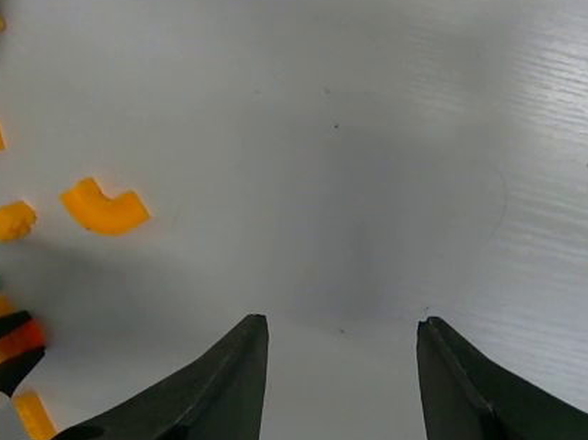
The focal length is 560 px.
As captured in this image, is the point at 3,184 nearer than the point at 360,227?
No

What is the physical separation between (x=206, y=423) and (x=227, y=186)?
181 millimetres

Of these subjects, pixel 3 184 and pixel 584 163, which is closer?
pixel 584 163

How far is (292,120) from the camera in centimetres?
24.0

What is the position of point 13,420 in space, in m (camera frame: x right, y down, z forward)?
(-0.127, 0.092, 0.261)

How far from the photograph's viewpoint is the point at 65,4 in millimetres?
260

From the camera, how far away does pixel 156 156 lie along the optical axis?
26.5cm

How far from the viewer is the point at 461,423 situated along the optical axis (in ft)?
0.30

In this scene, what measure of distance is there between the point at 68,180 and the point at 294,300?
0.12m

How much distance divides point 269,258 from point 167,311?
0.07m

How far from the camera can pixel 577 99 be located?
0.662 ft

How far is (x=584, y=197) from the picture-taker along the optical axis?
20.9cm

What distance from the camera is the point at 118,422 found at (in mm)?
80

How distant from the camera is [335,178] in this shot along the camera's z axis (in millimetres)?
241

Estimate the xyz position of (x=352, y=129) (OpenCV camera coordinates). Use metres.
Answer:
(0.024, -0.038, 0.233)

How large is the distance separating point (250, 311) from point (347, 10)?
143 millimetres

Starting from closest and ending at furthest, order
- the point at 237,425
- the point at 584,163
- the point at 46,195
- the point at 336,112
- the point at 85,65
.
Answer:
the point at 237,425 < the point at 584,163 < the point at 336,112 < the point at 85,65 < the point at 46,195

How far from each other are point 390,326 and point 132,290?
132mm

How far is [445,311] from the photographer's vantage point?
0.24 m

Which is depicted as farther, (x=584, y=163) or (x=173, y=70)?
(x=173, y=70)

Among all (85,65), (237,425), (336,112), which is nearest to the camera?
(237,425)

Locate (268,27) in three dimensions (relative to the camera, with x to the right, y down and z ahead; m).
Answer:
(-0.010, -0.079, 0.233)
